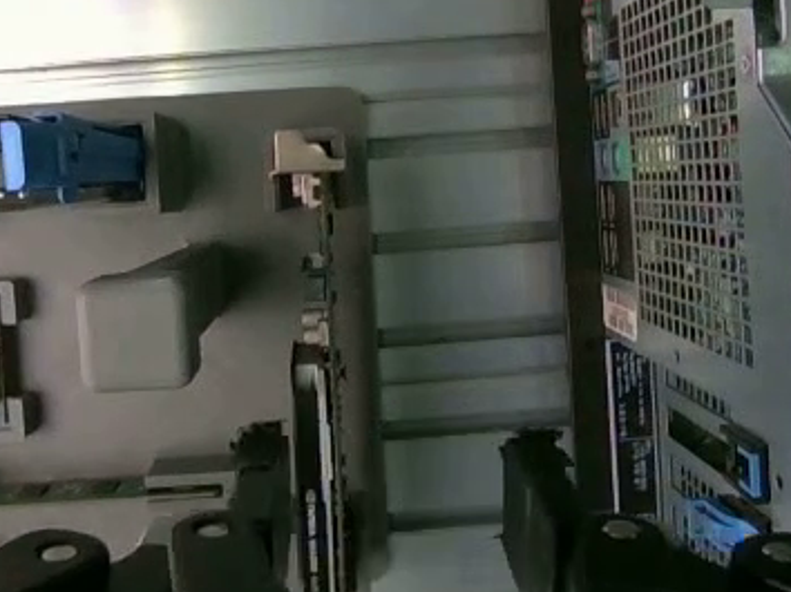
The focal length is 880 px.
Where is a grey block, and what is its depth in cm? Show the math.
Position in the image: (144, 318)
Edge pixels: (149, 265), (156, 390)
Size in pixels = sqrt((156 - 149)**2 + (390 - 265)**2) = 125 px
Actual size ~ 3.2 cm
Depth = focal length * actual size / size in pixels = 880 * 3.2 / 125 = 22.5 cm
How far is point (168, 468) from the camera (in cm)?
35.2
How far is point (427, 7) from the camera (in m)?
0.366
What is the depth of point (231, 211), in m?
0.363
